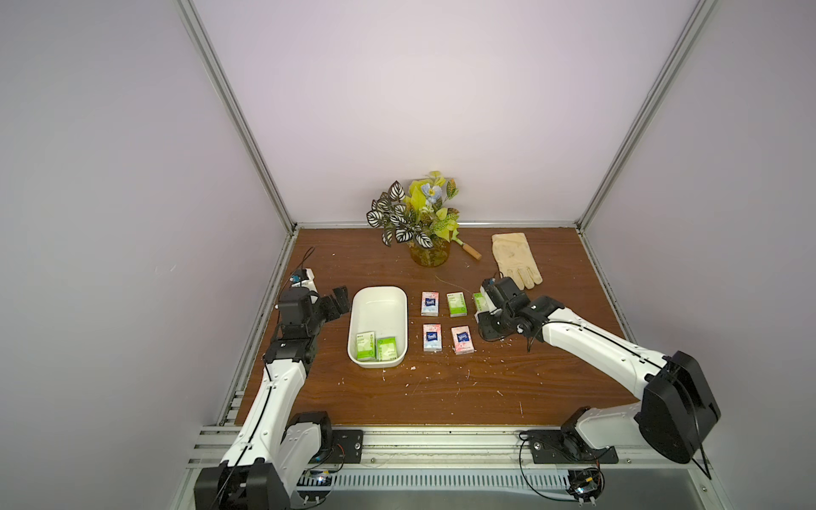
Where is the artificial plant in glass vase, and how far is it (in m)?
(420, 216), 0.945 m
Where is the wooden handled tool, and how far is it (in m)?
(472, 252), 1.129 m
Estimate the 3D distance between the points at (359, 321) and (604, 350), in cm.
68.7
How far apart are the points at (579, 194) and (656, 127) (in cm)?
30.7
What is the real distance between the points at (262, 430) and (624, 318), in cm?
107.9
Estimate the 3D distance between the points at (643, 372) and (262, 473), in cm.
53.6
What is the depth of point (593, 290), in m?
1.053
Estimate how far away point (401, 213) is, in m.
0.926
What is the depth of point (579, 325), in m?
0.537
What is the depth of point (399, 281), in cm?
108.7
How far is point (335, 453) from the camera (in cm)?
73.9
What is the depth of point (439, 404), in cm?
81.4
